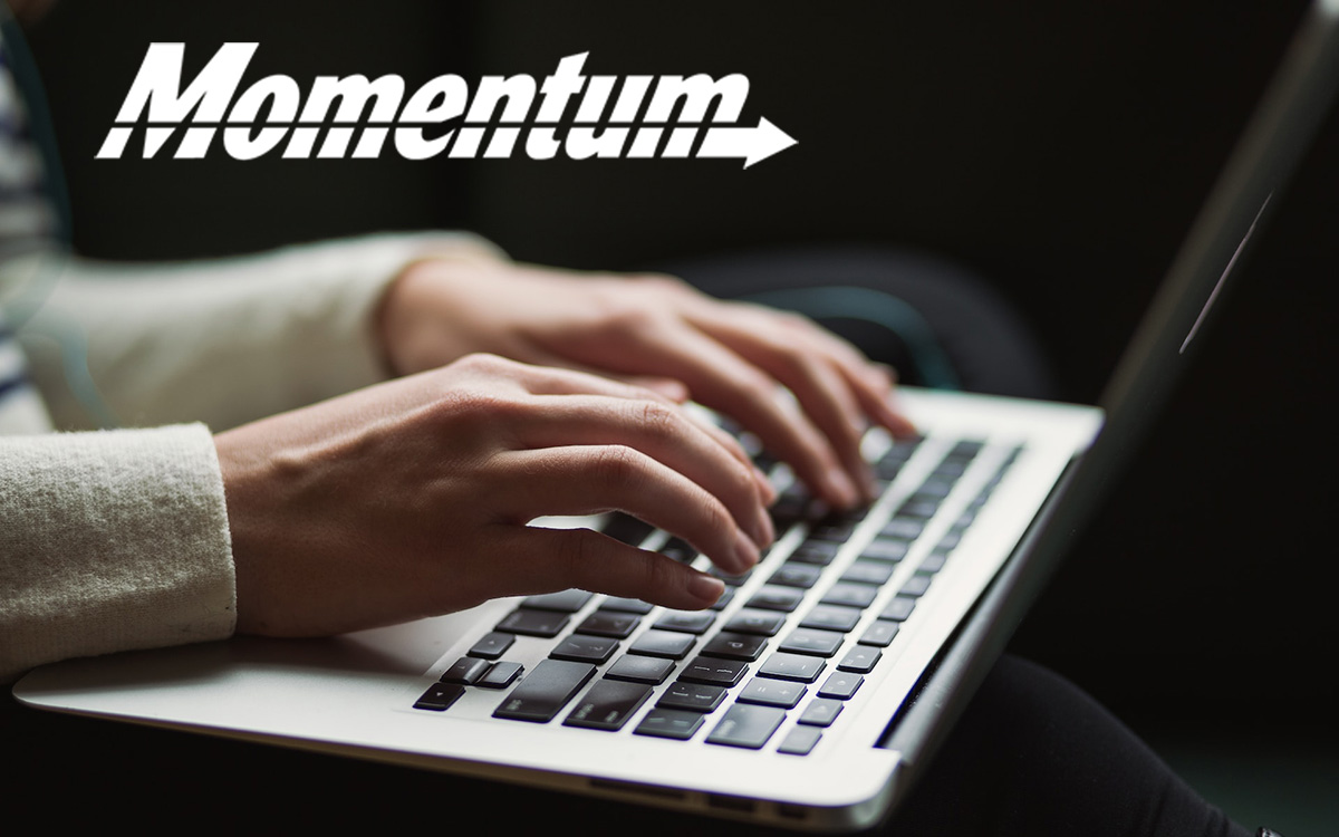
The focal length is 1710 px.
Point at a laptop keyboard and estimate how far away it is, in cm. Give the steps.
Pixel: (745, 627)
Edge pixels: (420, 708), (1019, 450)
Apparent span = √((1019 − 420)² + (708 − 450)²) = 652 px
Actual span ≈ 19.3 cm
Distance = focal length × actual span ÷ apparent span = 1710 × 19.3 ÷ 652 = 50.6 cm
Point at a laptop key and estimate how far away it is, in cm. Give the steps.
Pixel: (545, 691)
Edge pixels: (494, 717), (590, 664)
Apparent span = √((590 − 494)² + (717 − 664)²) = 110 px
Actual span ≈ 3.1 cm
Distance = focal length × actual span ÷ apparent span = 1710 × 3.1 ÷ 110 = 48.2 cm
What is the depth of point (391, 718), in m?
0.466
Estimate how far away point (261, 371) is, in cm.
75.9
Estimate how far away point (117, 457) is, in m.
0.499
